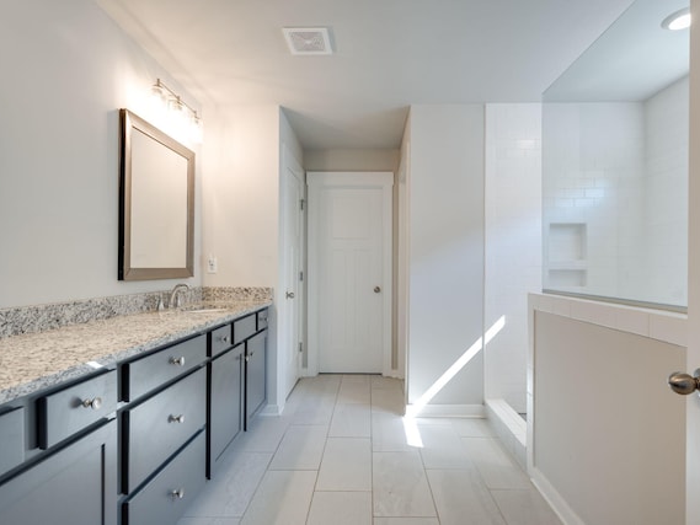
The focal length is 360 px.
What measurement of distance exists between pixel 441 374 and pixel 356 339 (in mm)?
1233

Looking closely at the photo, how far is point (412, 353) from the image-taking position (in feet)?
8.95

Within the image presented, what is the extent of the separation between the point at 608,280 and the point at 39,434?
1.81 metres

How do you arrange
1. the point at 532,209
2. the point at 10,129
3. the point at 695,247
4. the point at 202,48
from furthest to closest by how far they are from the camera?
the point at 532,209
the point at 202,48
the point at 10,129
the point at 695,247

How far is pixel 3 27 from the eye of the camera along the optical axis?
50.7 inches

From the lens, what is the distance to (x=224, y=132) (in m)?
2.75

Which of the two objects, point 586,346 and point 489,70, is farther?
point 489,70

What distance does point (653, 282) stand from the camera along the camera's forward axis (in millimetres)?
1125

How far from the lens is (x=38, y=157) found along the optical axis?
1.42 m

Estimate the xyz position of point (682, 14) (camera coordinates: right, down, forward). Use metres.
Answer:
(0.94, -0.70, 0.99)

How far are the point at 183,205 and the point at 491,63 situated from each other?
214 centimetres

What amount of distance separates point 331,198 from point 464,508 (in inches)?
113

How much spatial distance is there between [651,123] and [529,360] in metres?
1.18

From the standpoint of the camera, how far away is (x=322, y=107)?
2.78 metres

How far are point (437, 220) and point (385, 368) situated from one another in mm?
1719

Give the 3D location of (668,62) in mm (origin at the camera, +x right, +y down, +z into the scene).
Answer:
(1034, -650, 1142)

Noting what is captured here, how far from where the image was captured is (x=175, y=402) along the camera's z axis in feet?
4.72

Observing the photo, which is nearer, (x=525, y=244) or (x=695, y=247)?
(x=695, y=247)

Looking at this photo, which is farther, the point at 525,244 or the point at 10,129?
the point at 525,244

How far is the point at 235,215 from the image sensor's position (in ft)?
8.96

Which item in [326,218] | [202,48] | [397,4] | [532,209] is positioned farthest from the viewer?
[326,218]

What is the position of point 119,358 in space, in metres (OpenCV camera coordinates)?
(-0.65, 0.27, 1.06)

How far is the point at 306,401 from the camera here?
3005 millimetres
